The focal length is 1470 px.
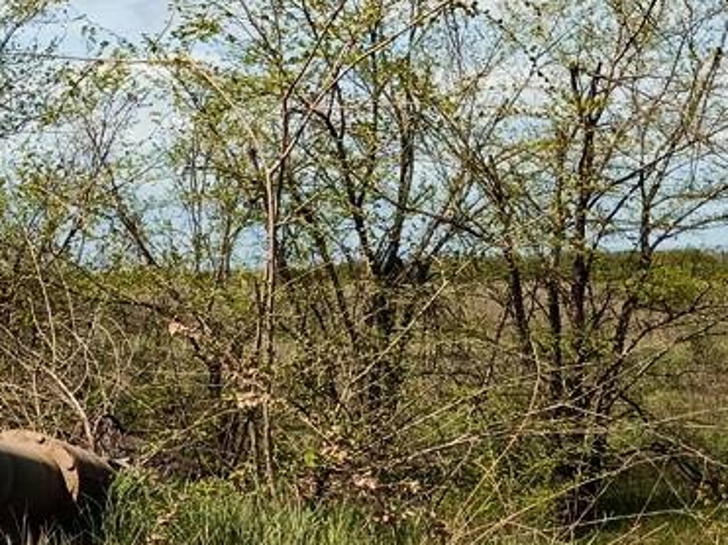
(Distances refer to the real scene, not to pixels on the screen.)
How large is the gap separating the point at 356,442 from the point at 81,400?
1.48 metres

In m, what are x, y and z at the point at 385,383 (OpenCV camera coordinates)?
(0.10, 0.59, 7.93)

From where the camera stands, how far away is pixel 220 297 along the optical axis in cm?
824

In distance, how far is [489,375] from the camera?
332 inches

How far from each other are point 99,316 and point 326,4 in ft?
9.24

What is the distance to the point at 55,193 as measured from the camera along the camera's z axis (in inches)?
347

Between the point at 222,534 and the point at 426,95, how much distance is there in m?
5.35

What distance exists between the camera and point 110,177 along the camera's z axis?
9.37 m

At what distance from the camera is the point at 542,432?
21.9ft

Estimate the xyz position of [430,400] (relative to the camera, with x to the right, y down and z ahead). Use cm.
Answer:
(34, 68, 784)

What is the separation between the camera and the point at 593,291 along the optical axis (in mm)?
12027

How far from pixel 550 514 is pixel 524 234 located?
9.64 feet

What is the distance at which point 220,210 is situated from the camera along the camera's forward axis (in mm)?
9321

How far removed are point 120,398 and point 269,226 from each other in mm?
1558

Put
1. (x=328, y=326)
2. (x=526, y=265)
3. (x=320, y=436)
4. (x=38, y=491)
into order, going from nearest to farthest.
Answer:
1. (x=38, y=491)
2. (x=320, y=436)
3. (x=328, y=326)
4. (x=526, y=265)

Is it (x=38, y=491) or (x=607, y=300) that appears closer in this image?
(x=38, y=491)

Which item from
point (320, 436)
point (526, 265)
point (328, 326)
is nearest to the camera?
point (320, 436)

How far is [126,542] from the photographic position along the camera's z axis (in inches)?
189

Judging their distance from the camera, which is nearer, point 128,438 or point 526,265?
point 128,438

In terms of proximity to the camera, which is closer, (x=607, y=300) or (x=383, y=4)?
(x=383, y=4)

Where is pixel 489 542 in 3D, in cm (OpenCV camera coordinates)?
(46, 101, 563)

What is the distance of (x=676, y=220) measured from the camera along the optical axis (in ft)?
38.3

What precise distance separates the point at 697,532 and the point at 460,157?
9.47ft
